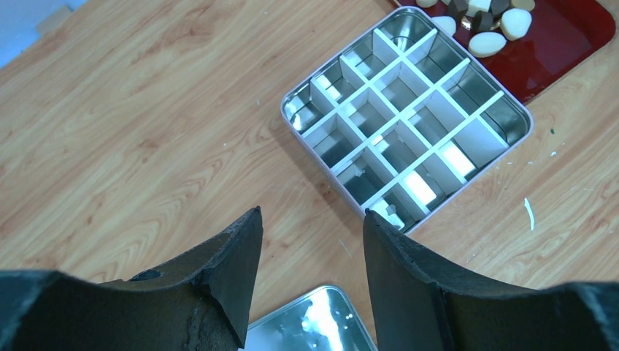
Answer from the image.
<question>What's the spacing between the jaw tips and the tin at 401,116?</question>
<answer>19.5 cm</answer>
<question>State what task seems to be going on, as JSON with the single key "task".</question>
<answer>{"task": "sorting small pieces into a compartment tray"}</answer>
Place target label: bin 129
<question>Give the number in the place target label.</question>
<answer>129</answer>
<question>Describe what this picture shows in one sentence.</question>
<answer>A black two-fingered gripper is over a wood-grain table that holds a silver tray divided into square compartments, part of another metallic tray, and a dark red tray with white, tan and dark pieces on it.</answer>
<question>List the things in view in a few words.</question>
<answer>Gripper fingers, divided silver tray, metallic tray, red tray, small pieces, wooden table</answer>
